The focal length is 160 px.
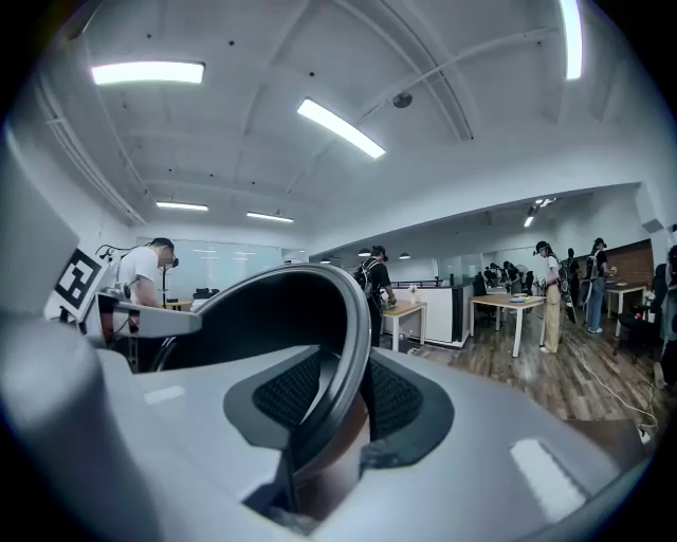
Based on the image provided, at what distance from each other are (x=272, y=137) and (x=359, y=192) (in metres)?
2.256

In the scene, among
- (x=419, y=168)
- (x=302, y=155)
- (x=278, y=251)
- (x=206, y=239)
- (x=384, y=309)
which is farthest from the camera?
(x=278, y=251)

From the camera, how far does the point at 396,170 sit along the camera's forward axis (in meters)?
2.883

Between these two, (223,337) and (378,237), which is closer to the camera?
(223,337)

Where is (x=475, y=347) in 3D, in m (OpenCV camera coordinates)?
(2.086, 1.235, 1.911)

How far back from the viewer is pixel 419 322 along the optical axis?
249.1 centimetres

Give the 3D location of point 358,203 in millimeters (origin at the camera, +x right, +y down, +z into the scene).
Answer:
(401, -1596, 3760)

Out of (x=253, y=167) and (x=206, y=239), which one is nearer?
(x=253, y=167)

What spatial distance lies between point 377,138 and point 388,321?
3381 mm

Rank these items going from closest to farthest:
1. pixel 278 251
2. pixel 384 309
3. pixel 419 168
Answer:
pixel 384 309
pixel 419 168
pixel 278 251

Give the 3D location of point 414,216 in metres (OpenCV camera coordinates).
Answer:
(1.326, -0.957, 2.710)

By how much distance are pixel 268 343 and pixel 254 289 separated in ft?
0.221

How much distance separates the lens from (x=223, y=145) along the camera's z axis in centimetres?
221.0

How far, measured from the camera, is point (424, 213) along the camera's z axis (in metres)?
2.545

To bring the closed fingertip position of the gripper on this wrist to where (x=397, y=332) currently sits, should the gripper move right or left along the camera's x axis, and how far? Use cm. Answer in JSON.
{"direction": "right", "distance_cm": 69.8}

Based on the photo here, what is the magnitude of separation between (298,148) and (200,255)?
406.3 cm

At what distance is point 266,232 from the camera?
199.11 inches

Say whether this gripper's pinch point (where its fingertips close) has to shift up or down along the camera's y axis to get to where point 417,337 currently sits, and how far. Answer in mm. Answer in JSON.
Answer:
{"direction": "down", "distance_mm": 1137}

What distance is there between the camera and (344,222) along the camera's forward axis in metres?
4.205

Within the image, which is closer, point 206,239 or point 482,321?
point 482,321

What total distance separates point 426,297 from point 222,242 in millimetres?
5559

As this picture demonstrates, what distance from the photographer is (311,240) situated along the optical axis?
5.586 meters

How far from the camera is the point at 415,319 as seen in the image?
2544mm

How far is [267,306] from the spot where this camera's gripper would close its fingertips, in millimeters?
107

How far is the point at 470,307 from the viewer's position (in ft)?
8.000

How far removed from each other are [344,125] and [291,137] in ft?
5.259

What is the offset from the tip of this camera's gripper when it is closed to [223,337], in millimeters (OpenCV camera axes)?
(-135, 29, 51)
